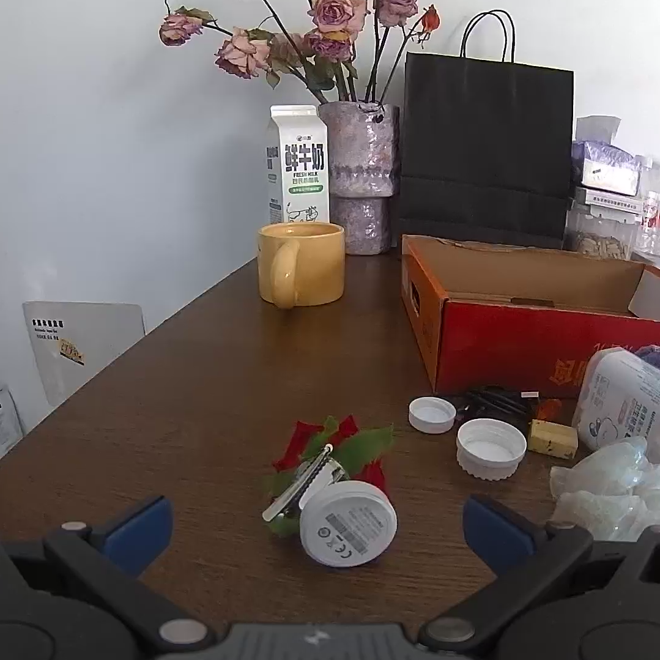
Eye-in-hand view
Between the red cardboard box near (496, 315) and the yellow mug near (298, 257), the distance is 23cm.
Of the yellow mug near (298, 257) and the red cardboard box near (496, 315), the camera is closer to the red cardboard box.
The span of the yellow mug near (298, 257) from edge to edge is 9cm.
